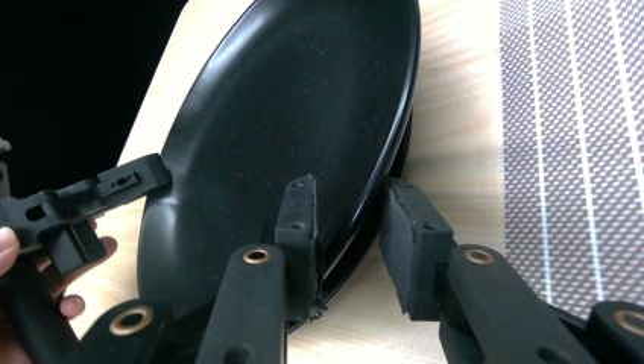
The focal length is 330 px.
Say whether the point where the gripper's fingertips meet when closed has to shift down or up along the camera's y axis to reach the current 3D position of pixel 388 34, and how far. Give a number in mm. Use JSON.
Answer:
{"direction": "up", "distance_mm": 65}

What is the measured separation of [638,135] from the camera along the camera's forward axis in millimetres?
107

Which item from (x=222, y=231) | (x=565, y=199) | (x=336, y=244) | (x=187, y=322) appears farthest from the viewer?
(x=222, y=231)

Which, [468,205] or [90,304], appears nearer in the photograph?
[468,205]

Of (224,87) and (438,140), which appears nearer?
(438,140)

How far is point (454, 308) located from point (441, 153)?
0.322 ft

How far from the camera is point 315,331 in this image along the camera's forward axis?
0.520ft

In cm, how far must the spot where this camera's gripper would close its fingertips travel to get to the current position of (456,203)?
5.3

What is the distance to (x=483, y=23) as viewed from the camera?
0.525ft

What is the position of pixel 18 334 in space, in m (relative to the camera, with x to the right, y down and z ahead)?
(-0.171, 0.087, 0.186)

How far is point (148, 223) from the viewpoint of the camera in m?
0.230

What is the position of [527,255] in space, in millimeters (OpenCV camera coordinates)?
(72, 26, 114)

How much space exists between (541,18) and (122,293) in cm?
37.4

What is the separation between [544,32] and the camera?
13.8 cm

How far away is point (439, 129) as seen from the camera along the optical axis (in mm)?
155

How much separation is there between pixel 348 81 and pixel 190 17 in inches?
17.77

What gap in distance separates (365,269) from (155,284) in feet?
0.440

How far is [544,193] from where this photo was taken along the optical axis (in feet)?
0.386

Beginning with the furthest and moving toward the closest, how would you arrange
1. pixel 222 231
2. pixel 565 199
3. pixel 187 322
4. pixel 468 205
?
pixel 222 231 → pixel 468 205 → pixel 565 199 → pixel 187 322

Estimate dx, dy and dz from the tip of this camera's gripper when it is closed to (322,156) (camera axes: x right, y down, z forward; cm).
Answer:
(-0.8, -1.9, 5.2)

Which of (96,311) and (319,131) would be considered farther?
(96,311)

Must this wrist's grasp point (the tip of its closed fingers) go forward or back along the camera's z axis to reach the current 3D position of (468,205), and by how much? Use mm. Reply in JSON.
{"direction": "forward", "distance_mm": 21}

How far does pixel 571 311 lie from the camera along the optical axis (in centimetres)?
10.2

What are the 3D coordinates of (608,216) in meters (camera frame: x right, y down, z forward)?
(0.091, 0.011, 0.104)

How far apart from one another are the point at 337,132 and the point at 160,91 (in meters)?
0.401

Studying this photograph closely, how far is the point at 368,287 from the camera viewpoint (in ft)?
0.489

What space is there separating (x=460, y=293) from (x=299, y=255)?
3.3 centimetres
